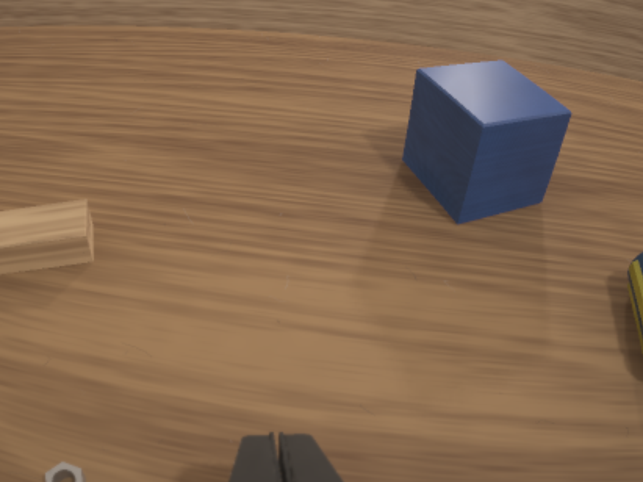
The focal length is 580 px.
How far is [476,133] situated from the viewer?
0.636ft

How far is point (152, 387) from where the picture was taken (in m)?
0.16

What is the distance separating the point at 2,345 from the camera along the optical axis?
16.0 centimetres

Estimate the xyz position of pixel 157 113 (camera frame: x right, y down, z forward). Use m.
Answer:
(-0.079, -0.062, 0.267)

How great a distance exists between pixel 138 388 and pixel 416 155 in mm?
144

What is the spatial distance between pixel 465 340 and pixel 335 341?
42 millimetres

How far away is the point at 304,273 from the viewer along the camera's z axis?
19.5 cm

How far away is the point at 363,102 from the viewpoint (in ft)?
0.94

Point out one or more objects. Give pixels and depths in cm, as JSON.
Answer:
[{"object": "nut", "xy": [61, 474], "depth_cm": 13.0}, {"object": "block", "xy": [30, 238], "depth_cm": 17.7}]

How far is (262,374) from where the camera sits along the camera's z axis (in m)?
0.16

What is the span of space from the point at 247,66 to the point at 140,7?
285mm

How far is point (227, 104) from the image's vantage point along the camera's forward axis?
27.7 cm

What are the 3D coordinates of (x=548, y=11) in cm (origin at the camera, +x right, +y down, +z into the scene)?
(22.1, -21.1, 49.0)

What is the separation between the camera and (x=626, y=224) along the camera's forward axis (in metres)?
0.23
